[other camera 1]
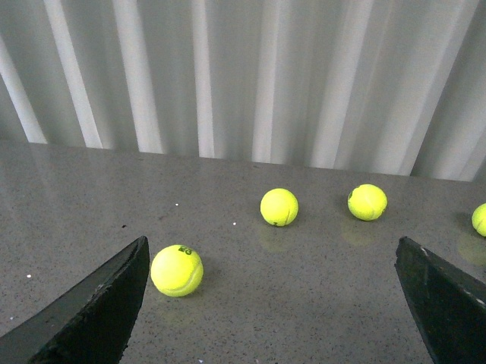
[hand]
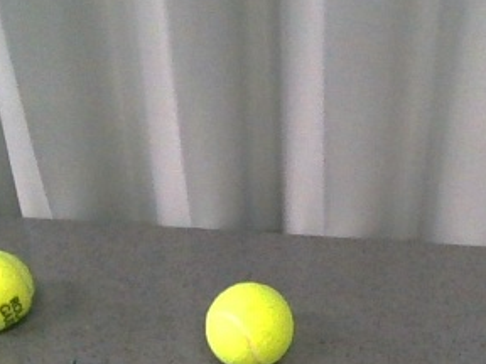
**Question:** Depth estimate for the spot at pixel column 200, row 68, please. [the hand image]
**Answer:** 654 mm

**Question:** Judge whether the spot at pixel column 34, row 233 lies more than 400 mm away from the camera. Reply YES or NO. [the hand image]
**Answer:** YES

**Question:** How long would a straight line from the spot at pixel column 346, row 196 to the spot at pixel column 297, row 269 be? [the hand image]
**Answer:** 97 mm

